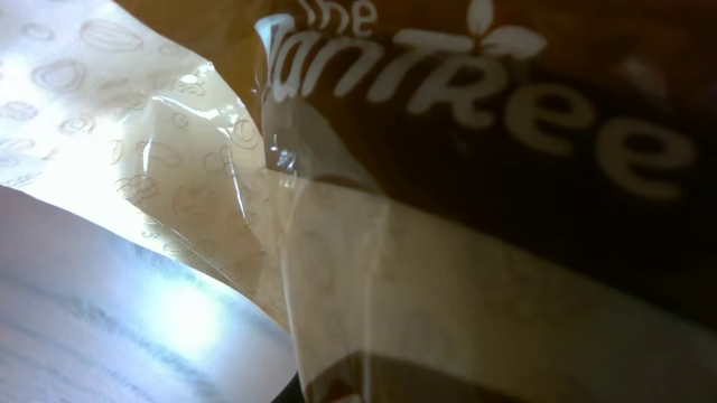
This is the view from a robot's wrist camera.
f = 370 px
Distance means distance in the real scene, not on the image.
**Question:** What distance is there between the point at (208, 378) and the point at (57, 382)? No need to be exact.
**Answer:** 7 centimeters

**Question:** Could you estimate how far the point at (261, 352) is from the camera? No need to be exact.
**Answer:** 19 centimeters

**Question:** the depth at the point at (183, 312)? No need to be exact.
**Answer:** 18 centimeters

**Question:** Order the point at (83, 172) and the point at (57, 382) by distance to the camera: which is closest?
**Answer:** the point at (83, 172)

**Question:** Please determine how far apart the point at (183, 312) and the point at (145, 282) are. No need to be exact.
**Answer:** 2 centimeters

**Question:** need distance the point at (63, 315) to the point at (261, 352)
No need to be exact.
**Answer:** 9 centimeters

